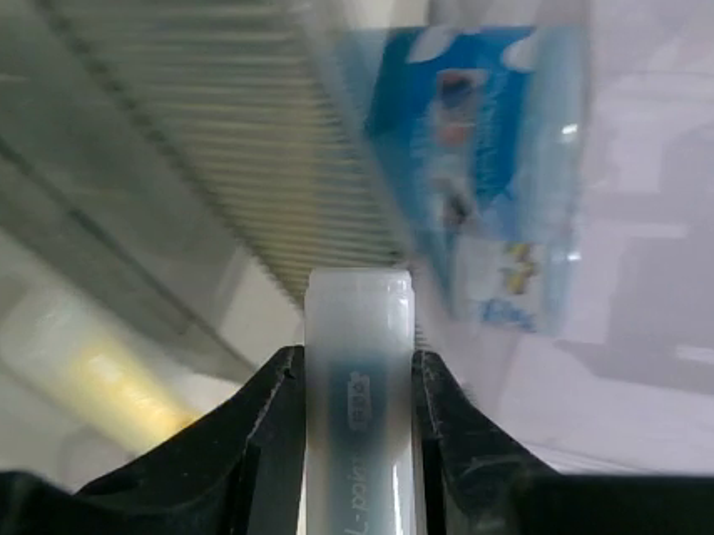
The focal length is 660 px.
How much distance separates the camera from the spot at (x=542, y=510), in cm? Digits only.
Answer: 3.5
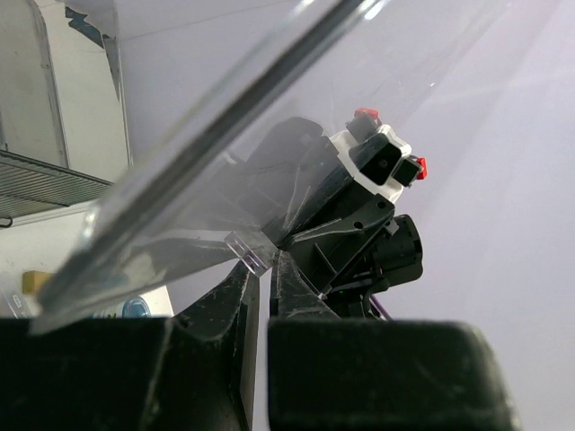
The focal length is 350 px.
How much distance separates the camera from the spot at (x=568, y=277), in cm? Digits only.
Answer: 71.8
